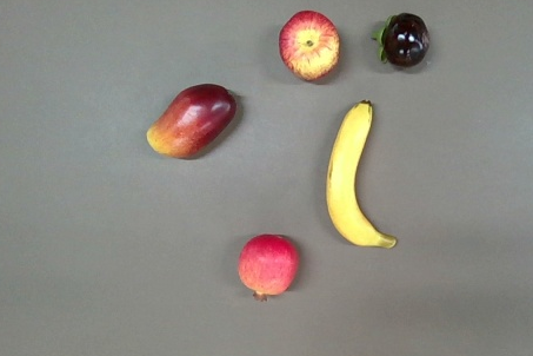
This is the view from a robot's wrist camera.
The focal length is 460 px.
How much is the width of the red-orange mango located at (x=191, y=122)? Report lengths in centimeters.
About 6.6 centimeters across.
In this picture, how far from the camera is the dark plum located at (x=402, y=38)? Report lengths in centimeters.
Roughly 53.7 centimeters from the viewpoint.
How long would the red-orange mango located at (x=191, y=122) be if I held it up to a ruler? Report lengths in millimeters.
It measures roughly 115 millimeters.
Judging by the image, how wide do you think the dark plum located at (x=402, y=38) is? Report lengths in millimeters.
Approximately 57 millimeters.
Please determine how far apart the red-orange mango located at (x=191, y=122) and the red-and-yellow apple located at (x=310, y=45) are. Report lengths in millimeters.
They're about 170 millimeters apart.
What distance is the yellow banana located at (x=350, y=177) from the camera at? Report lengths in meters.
The yellow banana located at (x=350, y=177) sits about 0.583 meters away.
